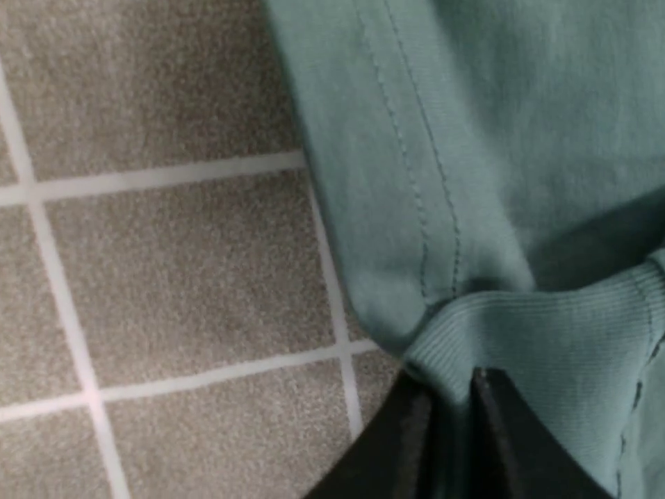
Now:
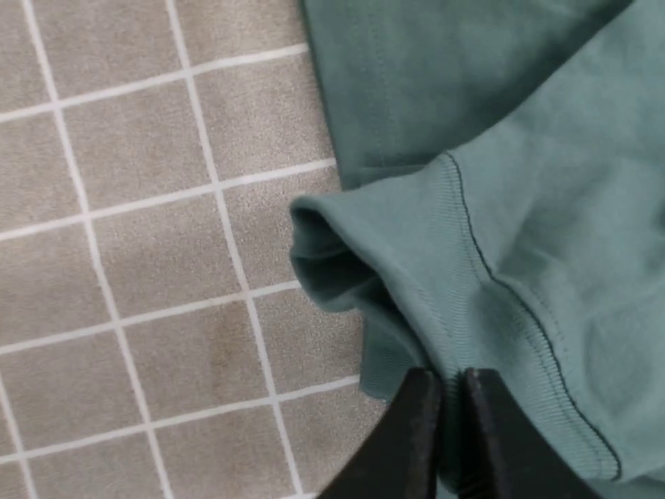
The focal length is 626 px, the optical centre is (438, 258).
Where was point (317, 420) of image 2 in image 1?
out of view
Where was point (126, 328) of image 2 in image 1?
out of view
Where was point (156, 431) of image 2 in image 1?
out of view
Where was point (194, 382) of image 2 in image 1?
out of view
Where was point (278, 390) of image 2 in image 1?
out of view
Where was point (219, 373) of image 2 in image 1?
out of view
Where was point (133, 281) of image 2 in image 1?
out of view
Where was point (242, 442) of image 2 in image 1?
out of view
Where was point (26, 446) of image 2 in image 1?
out of view
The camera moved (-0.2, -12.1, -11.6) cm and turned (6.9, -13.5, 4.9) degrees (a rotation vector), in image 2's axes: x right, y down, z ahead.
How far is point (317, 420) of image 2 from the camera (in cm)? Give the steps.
Same point in image 1: out of view, so can't triangulate
Depth by eye: about 23.1 cm
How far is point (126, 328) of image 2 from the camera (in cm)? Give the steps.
Same point in image 1: out of view, so can't triangulate
Depth by eye: about 22.4 cm
